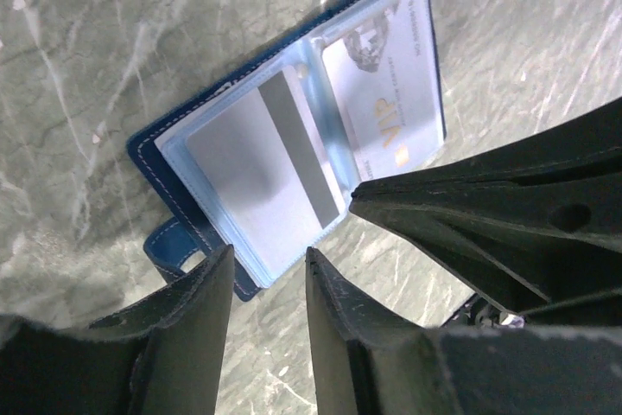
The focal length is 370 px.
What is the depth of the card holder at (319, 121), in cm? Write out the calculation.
True span ~ 16.5 cm
Edges: (144, 248), (435, 56)
Span in pixels = sqrt((435 - 144)**2 + (248 - 56)**2) = 349 px
Depth = focal length * true span / span in pixels = 370 * 16.5 / 349 = 17.5 cm
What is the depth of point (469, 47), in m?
0.22
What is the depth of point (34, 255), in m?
0.14
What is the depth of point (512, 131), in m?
0.29
